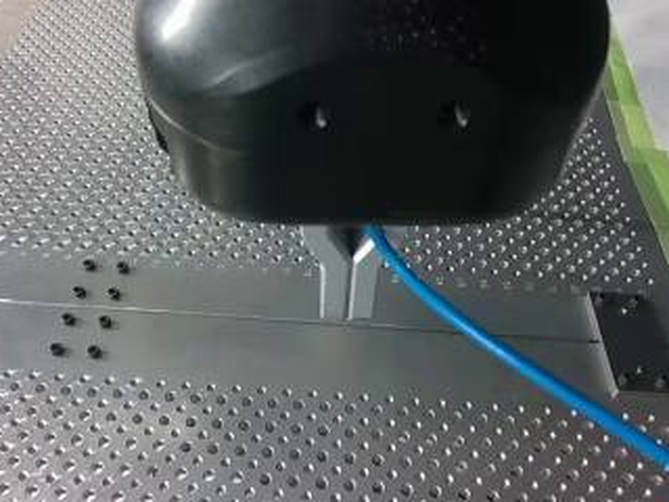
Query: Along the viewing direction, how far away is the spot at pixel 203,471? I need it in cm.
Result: approx. 44.4 cm
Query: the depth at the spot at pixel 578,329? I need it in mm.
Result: approx. 552 mm
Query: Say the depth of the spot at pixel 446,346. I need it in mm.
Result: approx. 531 mm
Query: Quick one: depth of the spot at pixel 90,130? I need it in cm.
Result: approx. 69.6 cm
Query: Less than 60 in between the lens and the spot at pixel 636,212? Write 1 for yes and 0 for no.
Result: 1
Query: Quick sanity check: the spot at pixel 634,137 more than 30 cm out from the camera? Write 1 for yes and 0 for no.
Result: 1
